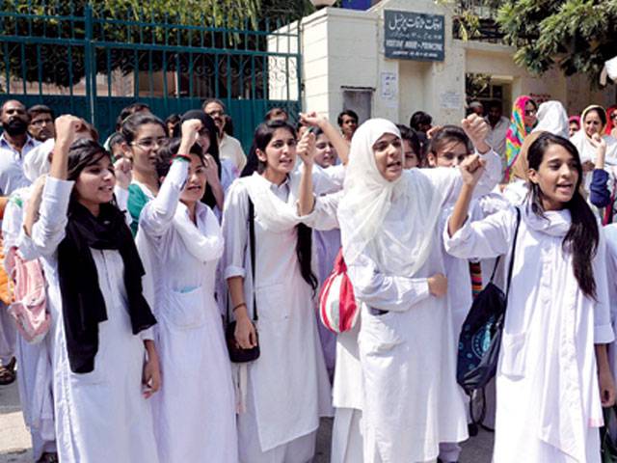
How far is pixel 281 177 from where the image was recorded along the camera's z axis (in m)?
3.00

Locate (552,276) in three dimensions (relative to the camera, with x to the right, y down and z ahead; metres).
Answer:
(0.94, 0.17, 2.45)

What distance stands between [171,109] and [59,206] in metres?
4.90

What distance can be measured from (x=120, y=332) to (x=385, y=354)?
41.9 inches

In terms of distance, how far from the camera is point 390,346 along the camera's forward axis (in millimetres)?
2629

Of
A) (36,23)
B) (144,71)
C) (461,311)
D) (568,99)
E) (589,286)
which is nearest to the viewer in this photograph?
(589,286)

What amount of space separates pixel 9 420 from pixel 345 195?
2.55 m

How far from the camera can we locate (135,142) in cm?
287

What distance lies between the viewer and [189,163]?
2.59 meters

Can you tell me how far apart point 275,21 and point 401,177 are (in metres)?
9.78

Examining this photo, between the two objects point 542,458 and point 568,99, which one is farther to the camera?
point 568,99

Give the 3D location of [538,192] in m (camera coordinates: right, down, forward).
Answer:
(0.92, -0.16, 2.54)

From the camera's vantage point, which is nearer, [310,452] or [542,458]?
[542,458]

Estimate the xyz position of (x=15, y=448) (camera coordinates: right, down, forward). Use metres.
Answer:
(-1.59, 1.18, 3.46)

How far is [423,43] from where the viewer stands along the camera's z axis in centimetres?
778

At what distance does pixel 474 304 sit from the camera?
2689mm

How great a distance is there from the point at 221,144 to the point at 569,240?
3.35m

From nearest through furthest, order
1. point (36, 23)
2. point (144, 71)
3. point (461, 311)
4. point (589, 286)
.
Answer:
point (589, 286) < point (461, 311) < point (36, 23) < point (144, 71)

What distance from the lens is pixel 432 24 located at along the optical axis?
777 cm

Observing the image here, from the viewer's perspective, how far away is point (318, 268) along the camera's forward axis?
343 cm

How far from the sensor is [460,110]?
8.10 metres

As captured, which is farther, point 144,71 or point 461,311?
point 144,71

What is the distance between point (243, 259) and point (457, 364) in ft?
3.48
